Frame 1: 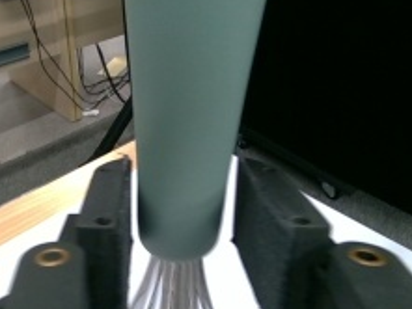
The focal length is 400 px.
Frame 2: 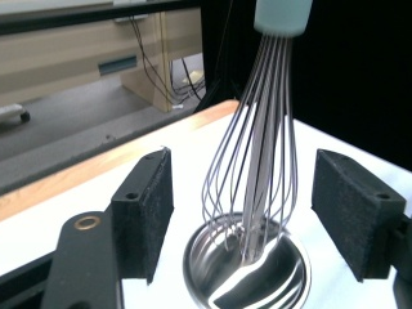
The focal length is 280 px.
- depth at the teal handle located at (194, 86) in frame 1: 76 mm
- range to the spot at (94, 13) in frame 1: 1531 mm
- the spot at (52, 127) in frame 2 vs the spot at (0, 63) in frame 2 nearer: The spot at (0, 63) in frame 2
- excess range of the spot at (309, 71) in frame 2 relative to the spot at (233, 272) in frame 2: 856 mm
